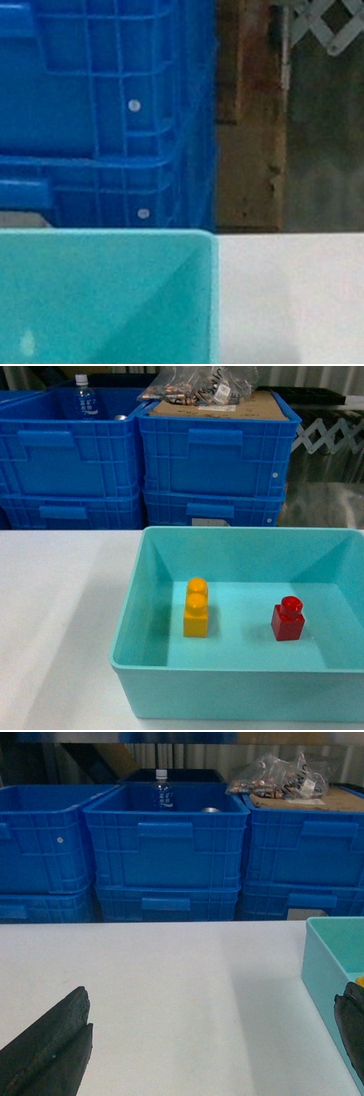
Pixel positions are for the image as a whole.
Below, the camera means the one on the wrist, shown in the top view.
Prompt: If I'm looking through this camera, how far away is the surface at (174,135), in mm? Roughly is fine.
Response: The camera is separated from the surface at (174,135) by 693 millimetres.

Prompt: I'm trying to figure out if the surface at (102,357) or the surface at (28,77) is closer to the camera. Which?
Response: For the surface at (102,357) versus the surface at (28,77), closer to the camera is the surface at (102,357).

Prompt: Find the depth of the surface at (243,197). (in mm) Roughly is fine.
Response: The camera sees the surface at (243,197) at a depth of 1147 millimetres.

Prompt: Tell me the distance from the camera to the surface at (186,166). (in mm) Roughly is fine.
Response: The image puts the surface at (186,166) at a depth of 773 millimetres.

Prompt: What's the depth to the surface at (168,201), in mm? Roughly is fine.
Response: In camera coordinates, the surface at (168,201) has a depth of 709 millimetres.

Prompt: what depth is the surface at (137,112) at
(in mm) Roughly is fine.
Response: The depth of the surface at (137,112) is 658 millimetres.

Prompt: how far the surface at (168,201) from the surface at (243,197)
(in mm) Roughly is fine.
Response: The direct distance between the surface at (168,201) and the surface at (243,197) works out to 452 millimetres.

